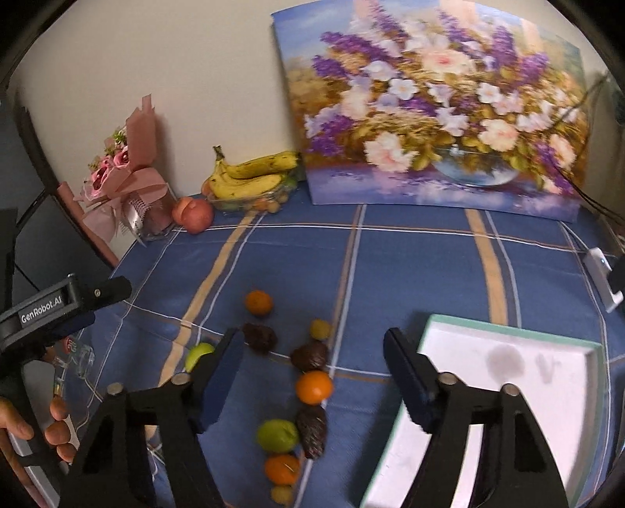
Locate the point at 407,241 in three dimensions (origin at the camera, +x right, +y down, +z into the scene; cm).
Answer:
(14.3, -4.0, 33.7)

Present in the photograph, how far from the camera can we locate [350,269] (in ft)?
1.08

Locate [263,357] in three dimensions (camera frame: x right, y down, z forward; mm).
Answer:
(-58, 109, 276)

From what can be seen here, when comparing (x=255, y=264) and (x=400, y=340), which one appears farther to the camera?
(x=255, y=264)

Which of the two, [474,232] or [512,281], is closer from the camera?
[512,281]

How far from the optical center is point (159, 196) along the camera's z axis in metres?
0.39

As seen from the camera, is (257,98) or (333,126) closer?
(333,126)

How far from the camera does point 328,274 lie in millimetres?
334

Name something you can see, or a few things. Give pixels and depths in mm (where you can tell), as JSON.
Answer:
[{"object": "blue tabletop", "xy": [410, 270], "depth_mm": 305}, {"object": "white tray", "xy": [521, 361]}]

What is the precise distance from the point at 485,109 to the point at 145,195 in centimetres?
62.6

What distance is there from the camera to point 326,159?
1.268ft

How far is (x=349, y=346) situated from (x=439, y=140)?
0.34m

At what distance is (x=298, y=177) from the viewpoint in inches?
19.23

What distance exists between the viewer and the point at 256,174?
17.69 inches

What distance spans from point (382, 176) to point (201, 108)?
1.407 feet

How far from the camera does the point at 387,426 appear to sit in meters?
0.20

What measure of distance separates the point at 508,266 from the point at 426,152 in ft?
0.72

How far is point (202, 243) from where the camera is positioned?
461 mm
